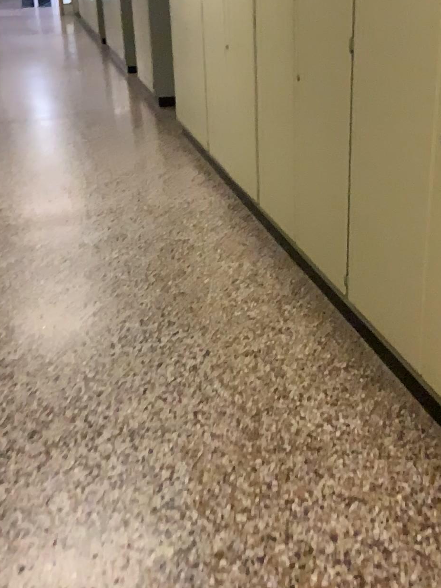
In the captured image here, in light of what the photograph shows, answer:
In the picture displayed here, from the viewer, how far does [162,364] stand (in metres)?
2.94

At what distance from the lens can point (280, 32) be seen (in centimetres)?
340

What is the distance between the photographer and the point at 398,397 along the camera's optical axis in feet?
8.64

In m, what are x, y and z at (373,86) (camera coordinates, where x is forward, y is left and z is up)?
(2.49, -0.52, 0.70)

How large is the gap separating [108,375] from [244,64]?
1944 millimetres

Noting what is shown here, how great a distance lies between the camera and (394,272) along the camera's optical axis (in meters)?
2.54

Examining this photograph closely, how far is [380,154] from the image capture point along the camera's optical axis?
2528 mm

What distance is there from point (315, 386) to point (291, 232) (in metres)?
1.09

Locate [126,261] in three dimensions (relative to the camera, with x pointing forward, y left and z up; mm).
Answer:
(3873, 475, 167)

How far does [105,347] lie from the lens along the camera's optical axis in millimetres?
3085

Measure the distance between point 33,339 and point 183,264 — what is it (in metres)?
0.92

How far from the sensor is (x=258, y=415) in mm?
2602

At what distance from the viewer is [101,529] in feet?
7.05

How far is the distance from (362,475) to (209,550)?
20.6 inches

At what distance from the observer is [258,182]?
13.1ft

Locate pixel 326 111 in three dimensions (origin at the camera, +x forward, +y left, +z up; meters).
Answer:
(2.91, -0.42, 0.71)

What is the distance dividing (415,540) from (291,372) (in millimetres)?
915
